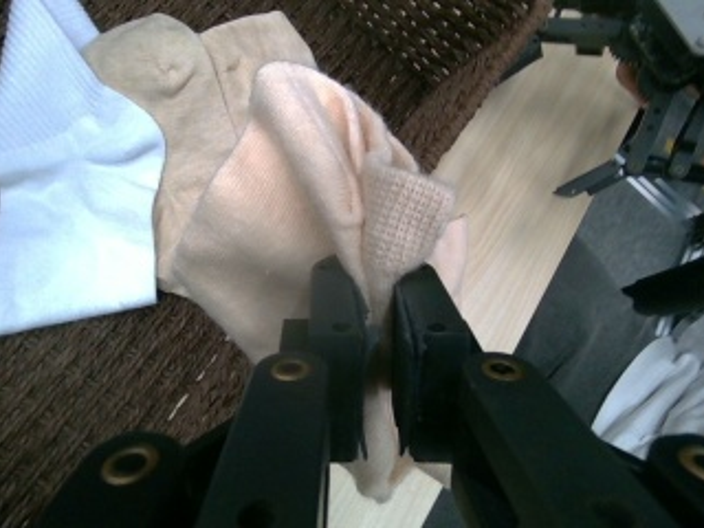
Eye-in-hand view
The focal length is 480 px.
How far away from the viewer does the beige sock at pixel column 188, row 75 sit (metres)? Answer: 0.260 metres.
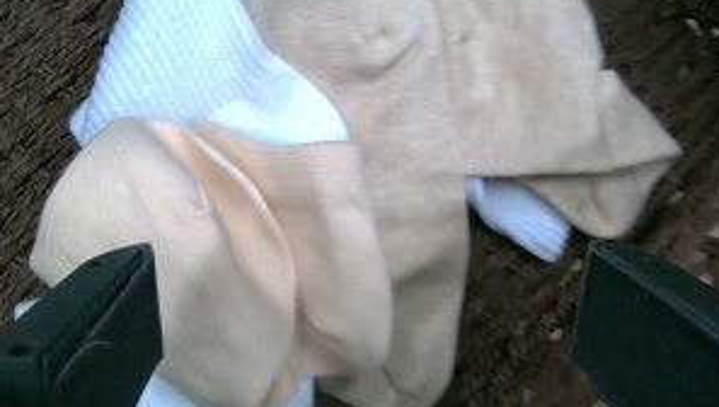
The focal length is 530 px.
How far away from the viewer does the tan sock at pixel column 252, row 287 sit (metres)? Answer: 0.140 metres.
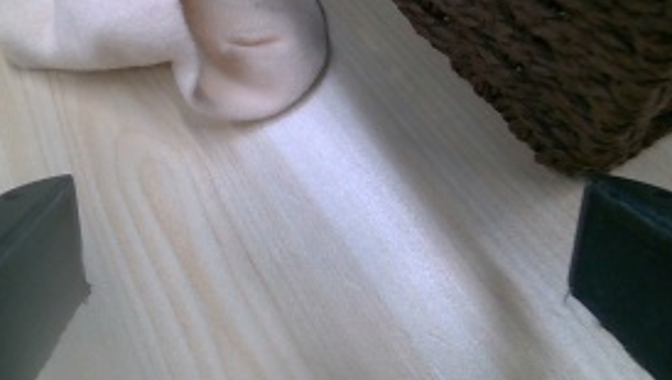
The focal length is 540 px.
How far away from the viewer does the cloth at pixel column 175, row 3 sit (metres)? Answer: 0.140 metres.
